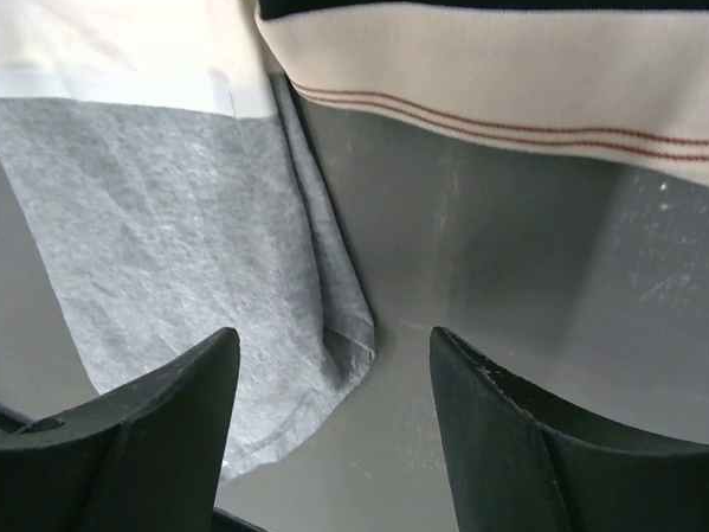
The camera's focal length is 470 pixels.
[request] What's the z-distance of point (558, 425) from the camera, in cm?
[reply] 7.6
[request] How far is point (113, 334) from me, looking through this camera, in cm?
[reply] 24.6
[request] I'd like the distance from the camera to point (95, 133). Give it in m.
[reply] 0.184
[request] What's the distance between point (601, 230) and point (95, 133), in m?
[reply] 0.186
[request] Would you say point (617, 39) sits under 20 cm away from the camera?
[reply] yes
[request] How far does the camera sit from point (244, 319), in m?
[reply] 0.197
